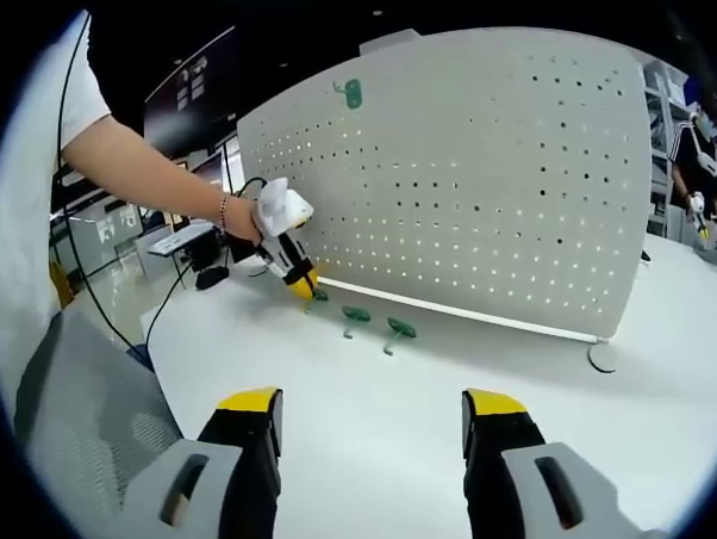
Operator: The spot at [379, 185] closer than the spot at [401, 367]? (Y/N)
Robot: N.
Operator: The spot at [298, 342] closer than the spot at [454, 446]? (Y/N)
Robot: N.
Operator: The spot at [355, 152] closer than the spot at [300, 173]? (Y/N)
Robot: Y.
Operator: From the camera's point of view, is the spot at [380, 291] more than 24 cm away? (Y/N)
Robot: Y.
